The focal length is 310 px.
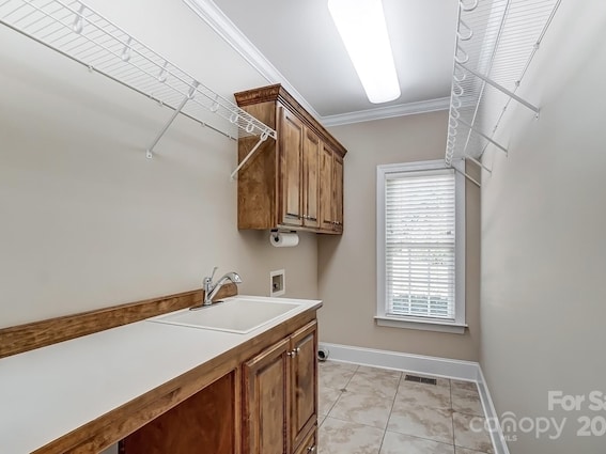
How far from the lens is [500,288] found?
1.92 meters

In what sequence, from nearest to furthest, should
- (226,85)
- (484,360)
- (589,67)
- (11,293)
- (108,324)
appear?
1. (589,67)
2. (11,293)
3. (108,324)
4. (226,85)
5. (484,360)

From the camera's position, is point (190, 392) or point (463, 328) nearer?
point (190, 392)

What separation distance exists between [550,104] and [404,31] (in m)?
1.35

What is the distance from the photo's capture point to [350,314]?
3403 mm

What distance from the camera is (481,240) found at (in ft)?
9.17

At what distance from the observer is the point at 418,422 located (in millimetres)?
2202

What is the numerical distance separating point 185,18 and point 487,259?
2.68m

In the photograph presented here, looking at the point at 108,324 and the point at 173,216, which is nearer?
the point at 108,324

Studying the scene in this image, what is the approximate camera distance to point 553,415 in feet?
3.44

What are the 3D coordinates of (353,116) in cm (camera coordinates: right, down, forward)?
(57, -123, 340)

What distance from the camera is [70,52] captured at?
1224 millimetres

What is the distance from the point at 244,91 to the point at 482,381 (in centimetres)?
303

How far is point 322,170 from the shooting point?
2.83m

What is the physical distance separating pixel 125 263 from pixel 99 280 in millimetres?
127

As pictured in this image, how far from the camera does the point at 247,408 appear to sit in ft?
3.79

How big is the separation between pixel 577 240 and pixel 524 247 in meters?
0.59

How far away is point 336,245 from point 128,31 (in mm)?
2608

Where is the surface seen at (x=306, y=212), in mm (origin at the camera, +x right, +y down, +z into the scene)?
(32, -120, 2456)

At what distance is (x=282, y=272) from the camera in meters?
2.74

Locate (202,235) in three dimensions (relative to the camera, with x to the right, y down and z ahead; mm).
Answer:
(-594, 51, 1857)

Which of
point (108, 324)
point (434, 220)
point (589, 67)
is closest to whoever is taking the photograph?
point (589, 67)

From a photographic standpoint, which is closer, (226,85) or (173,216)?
(173,216)
